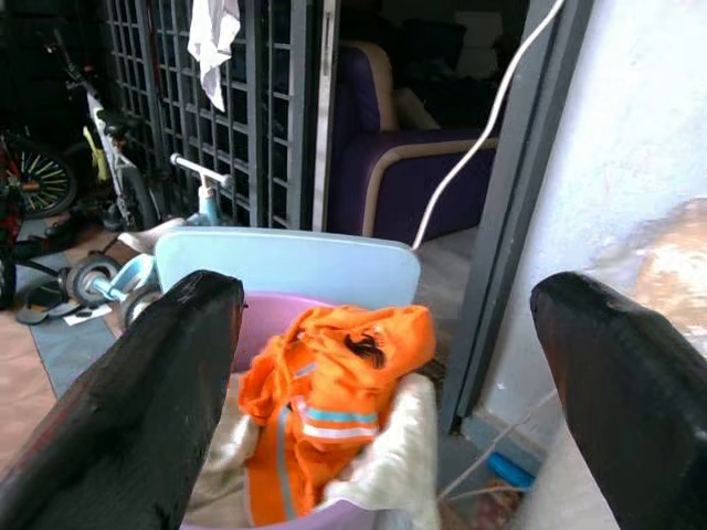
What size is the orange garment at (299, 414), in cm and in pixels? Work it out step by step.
Actual span ~ 21.4 cm
Edges: (247, 476), (390, 308)
Apparent span = sqrt((390 - 247)**2 + (476 - 308)**2) = 221 px
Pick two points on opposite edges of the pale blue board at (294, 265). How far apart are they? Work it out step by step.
Actual span ~ 35.6 cm
Edges: (155, 253), (418, 277)
Apparent span = sqrt((418 - 155)**2 + (277 - 253)**2) = 264 px
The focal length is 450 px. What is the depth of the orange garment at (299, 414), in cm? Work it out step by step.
Depth = focal length * actual span / apparent span = 450 * 21.4 / 221 = 43.6 cm
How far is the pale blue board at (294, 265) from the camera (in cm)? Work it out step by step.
Depth = focal length * actual span / apparent span = 450 * 35.6 / 264 = 60.7 cm
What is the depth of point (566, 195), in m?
0.80
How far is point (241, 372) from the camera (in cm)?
54.1
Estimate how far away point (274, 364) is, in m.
0.50
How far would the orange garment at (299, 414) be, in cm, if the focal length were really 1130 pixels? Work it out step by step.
Depth = focal length * actual span / apparent span = 1130 * 21.4 / 221 = 109.4 cm
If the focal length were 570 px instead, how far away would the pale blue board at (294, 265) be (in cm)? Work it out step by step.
Depth = focal length * actual span / apparent span = 570 * 35.6 / 264 = 76.9 cm
